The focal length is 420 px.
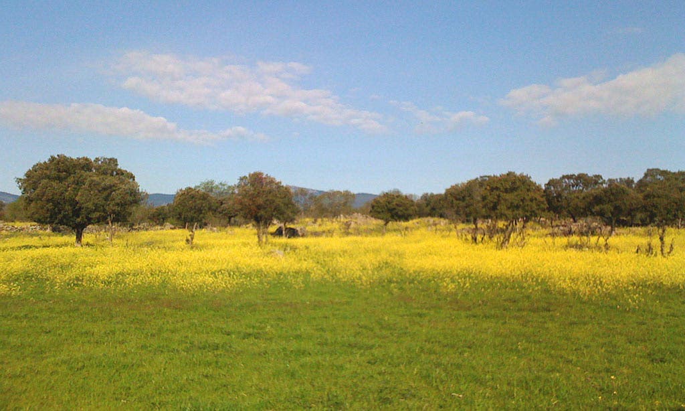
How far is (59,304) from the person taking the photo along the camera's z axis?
53.2ft

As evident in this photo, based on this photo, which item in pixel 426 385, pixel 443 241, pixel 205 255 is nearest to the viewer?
pixel 426 385

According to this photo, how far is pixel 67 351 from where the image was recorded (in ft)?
36.2

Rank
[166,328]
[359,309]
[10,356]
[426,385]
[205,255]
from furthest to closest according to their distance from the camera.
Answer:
1. [205,255]
2. [359,309]
3. [166,328]
4. [10,356]
5. [426,385]

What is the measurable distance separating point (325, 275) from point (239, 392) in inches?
552

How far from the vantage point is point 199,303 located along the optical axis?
1653 cm

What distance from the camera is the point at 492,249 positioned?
31797mm

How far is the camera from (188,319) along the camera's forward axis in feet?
46.7

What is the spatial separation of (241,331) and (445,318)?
262 inches

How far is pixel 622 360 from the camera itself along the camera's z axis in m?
10.2

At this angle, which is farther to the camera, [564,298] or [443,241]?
[443,241]

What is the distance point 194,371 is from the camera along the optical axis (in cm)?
975

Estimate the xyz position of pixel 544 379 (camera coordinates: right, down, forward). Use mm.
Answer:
(4365, 3757, 9172)

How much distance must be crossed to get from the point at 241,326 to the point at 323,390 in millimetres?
5406

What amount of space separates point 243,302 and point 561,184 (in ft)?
168

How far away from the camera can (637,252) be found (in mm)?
28156

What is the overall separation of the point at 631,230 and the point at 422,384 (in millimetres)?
50135

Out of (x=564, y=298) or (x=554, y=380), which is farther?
(x=564, y=298)

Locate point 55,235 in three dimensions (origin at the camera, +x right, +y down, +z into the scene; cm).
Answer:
(-3737, 388, 5525)

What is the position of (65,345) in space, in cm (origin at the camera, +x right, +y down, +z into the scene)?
(-753, 380, 1154)

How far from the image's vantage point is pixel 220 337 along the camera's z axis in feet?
40.2

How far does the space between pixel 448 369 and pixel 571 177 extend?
181 ft
